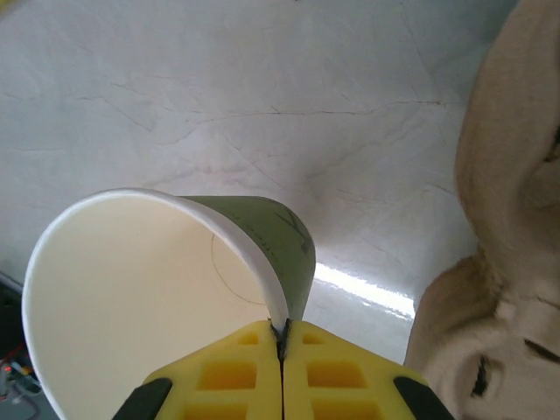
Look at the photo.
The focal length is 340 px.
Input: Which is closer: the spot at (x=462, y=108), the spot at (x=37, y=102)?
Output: spot at (x=462, y=108)
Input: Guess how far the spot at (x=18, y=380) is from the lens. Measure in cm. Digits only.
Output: 42.2
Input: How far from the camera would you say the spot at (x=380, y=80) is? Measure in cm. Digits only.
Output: 19.8
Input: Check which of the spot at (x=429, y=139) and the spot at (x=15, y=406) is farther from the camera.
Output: spot at (x=15, y=406)
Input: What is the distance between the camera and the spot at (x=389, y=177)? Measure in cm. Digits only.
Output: 20.6
